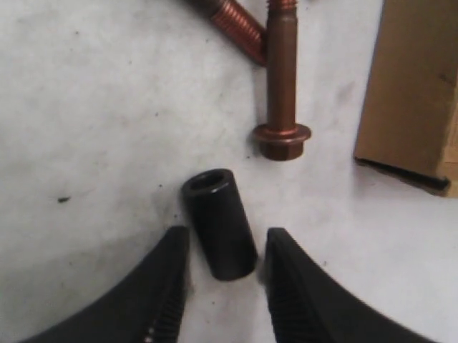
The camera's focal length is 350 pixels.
> The black sleeve — real length in centimeters?
3.8 centimetres
> Could you tell me the width of the black sleeve in centimeters?
1.7 centimetres
> Let me know the depth of the rusty bolt. Give it in centimeters.
11.2 centimetres
> Please report the distance between the lens and the black sleeve. Give it in centimeters.
10.9 centimetres
